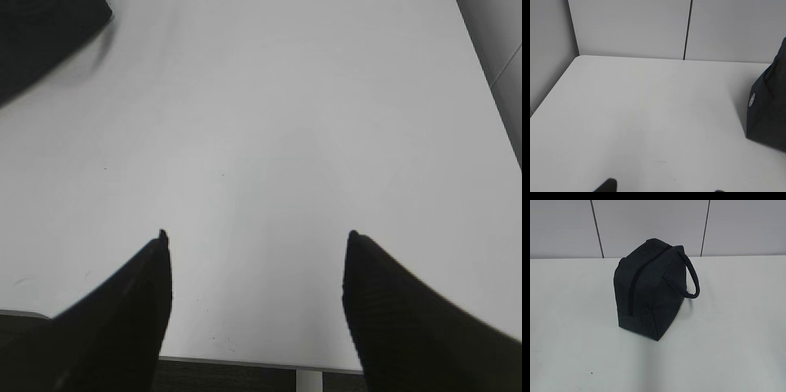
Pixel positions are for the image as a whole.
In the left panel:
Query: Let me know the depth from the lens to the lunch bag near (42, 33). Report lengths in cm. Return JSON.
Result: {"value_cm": 43}
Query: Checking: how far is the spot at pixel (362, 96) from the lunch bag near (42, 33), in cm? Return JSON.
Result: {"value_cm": 36}
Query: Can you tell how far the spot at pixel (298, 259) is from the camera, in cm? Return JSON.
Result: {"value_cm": 36}
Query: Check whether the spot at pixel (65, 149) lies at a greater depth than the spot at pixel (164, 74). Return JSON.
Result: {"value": false}
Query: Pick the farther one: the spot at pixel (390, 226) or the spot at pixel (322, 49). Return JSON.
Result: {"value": "spot at pixel (322, 49)"}
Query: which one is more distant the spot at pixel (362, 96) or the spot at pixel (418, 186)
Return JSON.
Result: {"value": "spot at pixel (362, 96)"}
